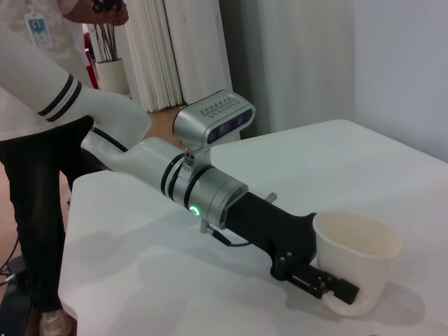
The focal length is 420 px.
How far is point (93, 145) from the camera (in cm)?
52.5
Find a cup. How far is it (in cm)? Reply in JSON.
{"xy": [357, 262], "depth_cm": 39.6}
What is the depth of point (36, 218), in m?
1.270
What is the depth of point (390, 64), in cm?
85.5
